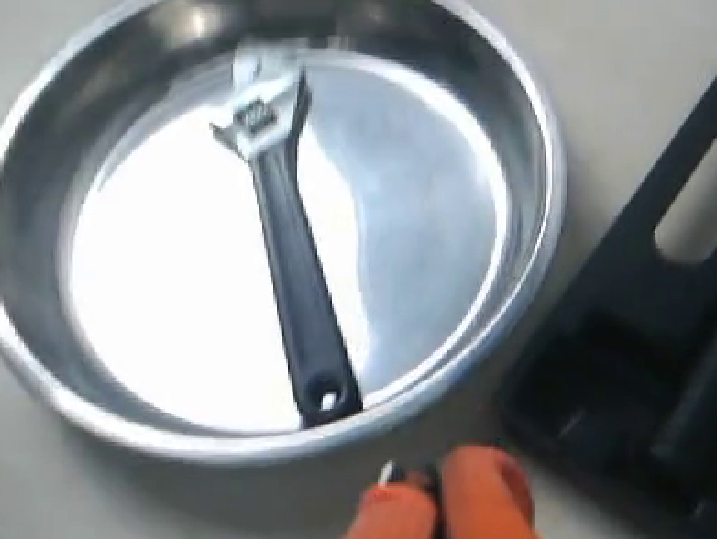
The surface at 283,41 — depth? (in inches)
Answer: ~16.6 inches
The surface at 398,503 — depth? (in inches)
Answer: ~3.9 inches
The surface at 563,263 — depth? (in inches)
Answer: ~14.1 inches
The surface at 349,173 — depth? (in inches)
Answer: ~15.2 inches
